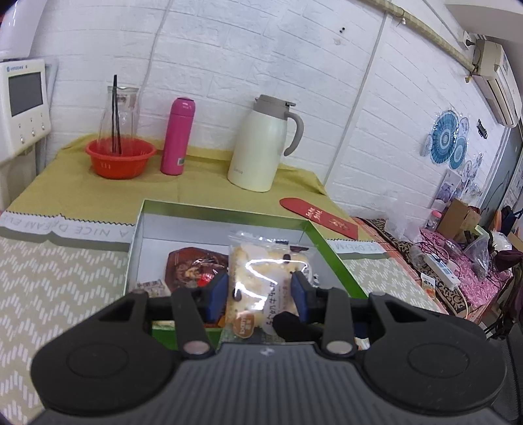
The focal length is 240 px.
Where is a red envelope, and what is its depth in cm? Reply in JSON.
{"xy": [319, 217], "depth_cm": 63.7}
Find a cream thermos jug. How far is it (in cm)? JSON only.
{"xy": [261, 144], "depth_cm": 61.5}
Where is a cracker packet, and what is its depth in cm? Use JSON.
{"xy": [266, 278], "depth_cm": 15.3}
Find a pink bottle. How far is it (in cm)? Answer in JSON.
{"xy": [178, 137], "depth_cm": 55.6}
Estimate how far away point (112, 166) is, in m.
0.45
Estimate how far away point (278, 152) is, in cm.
64.2
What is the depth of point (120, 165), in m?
0.45
